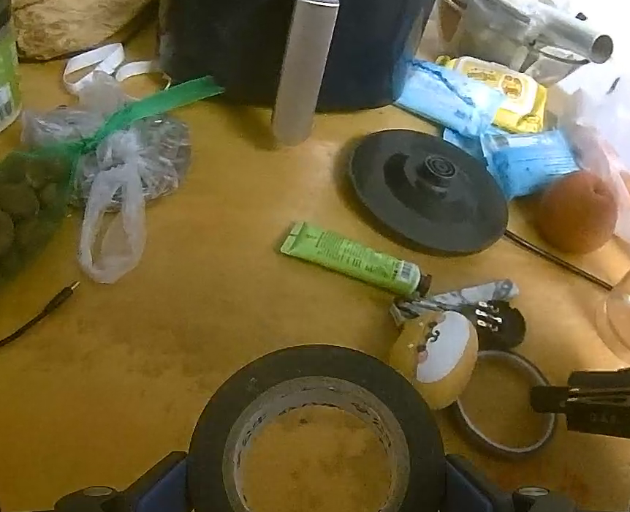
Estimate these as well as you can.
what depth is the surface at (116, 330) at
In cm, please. 33.8 cm.
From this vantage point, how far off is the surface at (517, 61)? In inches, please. 22.9 in.
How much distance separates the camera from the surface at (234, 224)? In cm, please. 41.6 cm.
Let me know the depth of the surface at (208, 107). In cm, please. 50.3 cm.
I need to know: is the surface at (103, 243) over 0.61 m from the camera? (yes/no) No.
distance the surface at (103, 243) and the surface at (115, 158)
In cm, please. 7.6 cm.
